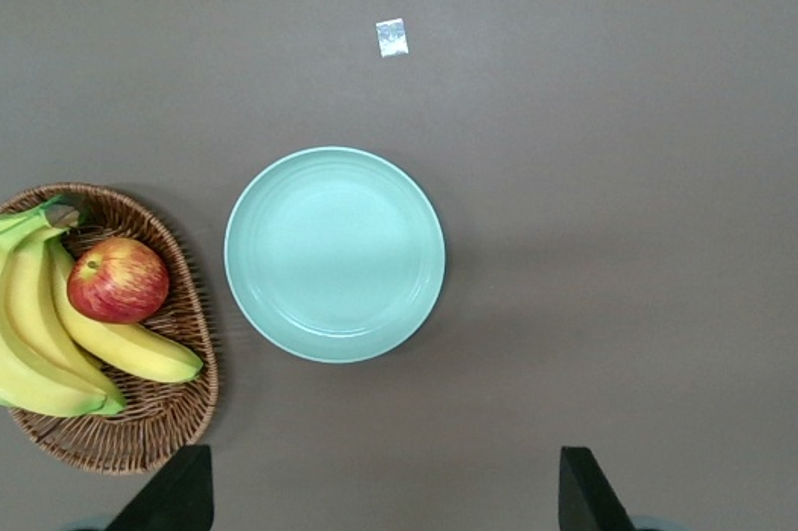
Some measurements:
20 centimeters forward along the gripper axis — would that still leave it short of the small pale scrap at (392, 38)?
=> yes
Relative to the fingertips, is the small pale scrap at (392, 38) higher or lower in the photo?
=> In the photo, the small pale scrap at (392, 38) appears higher than the fingertips.
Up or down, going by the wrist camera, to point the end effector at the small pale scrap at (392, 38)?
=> Up, in the camera frame.
